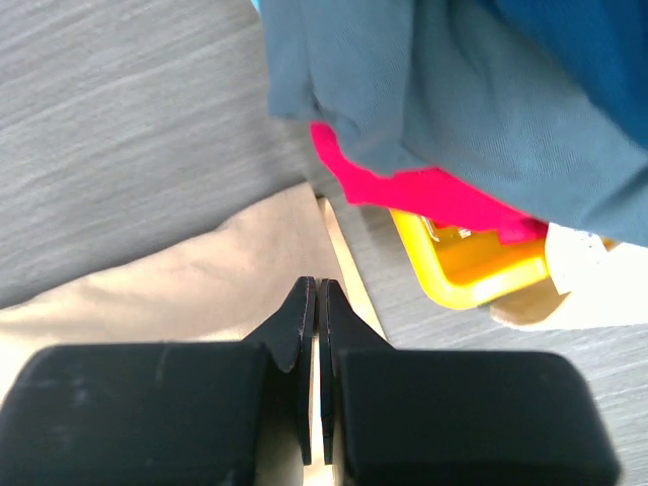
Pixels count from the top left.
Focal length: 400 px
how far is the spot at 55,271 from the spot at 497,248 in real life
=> 0.269 m
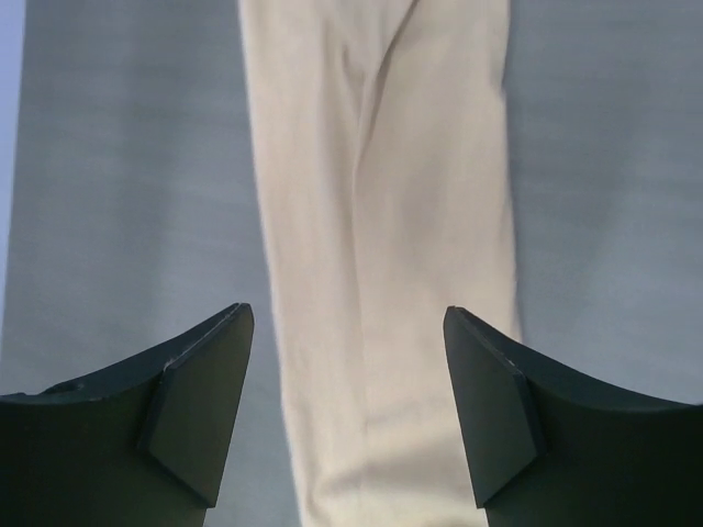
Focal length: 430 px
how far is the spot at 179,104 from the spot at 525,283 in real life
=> 0.328 m
